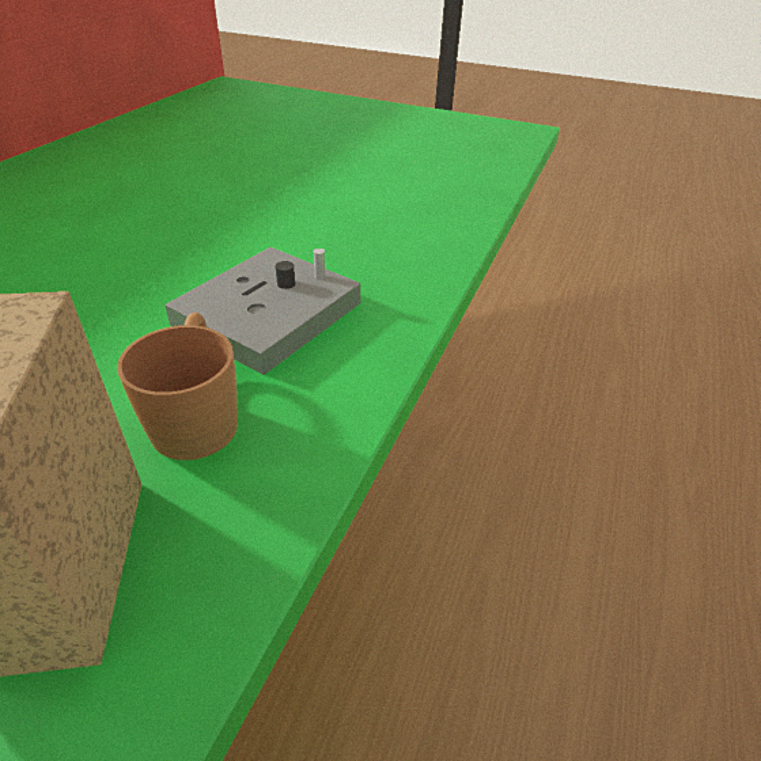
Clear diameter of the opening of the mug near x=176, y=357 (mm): 66
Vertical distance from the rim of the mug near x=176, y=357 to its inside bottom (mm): 63
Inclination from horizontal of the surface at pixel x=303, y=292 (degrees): 0
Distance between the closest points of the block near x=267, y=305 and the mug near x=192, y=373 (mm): 15
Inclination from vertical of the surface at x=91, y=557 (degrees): 0
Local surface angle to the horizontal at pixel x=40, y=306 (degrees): 0
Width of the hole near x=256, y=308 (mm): 16
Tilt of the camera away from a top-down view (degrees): 49
